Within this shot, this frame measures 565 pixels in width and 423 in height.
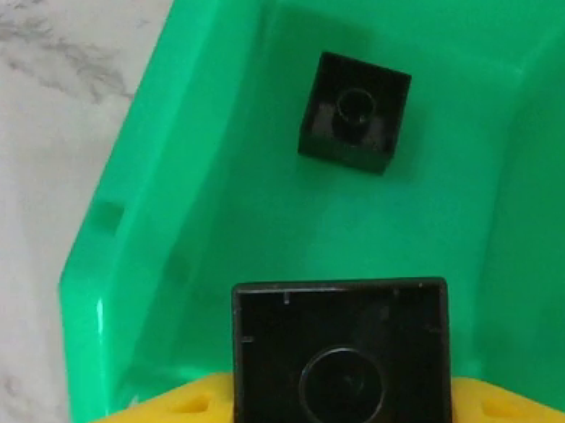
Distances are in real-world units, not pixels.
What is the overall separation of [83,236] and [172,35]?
1.99 inches

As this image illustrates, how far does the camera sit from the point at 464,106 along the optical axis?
0.215 m

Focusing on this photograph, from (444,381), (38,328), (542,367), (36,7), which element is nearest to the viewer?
(444,381)

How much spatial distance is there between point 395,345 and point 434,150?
140mm

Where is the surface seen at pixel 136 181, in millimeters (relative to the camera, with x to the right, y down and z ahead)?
(-31, -6, 126)

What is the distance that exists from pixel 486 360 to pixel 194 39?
4.99 inches

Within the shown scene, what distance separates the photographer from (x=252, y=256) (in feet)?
0.649

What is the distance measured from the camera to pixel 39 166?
0.207m

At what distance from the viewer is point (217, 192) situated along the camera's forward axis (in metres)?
0.195

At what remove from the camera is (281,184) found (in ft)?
0.671

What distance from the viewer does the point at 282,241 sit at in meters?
0.199

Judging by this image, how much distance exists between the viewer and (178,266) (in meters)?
0.171

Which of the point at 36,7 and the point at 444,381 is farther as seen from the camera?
the point at 36,7

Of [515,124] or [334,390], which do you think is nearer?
[334,390]

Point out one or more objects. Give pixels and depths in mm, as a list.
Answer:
- black lego (343, 387): 83 mm

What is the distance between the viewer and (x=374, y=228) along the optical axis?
0.201 m

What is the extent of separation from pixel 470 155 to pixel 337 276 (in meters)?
0.069

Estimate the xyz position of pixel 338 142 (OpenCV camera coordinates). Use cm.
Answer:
(1.9, -2.3, 19.1)
